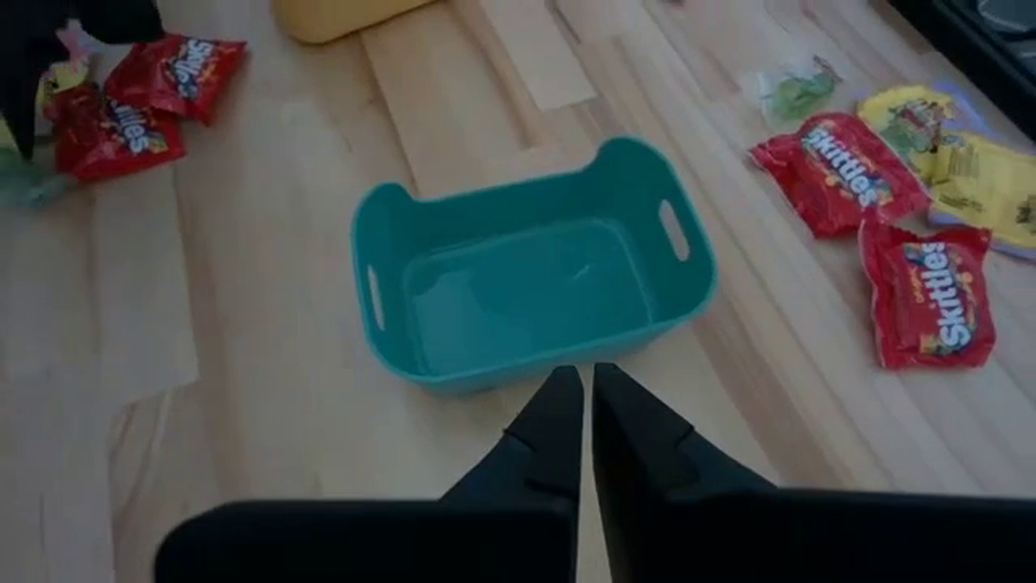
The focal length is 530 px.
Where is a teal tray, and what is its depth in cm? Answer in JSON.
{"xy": [534, 277], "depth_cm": 29.1}
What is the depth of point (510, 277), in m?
0.291
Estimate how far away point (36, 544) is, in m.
0.235
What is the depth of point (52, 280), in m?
0.290
